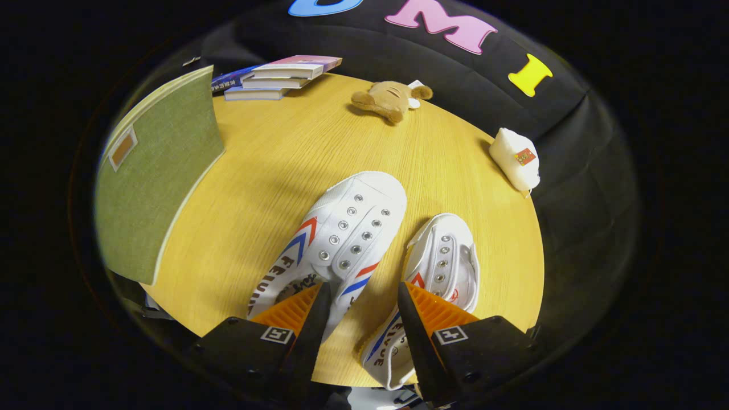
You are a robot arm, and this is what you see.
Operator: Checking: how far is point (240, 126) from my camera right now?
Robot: approx. 25.5 cm
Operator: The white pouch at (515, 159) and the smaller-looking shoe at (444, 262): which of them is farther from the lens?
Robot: the white pouch
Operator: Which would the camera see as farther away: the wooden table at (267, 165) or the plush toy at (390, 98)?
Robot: the plush toy
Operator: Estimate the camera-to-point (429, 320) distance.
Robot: approx. 8.6 cm
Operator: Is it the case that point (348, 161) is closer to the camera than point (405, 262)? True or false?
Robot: false
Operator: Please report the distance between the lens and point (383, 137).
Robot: approx. 32.1 cm
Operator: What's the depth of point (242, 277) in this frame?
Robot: approx. 15.6 cm
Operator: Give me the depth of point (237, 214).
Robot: approx. 18.7 cm
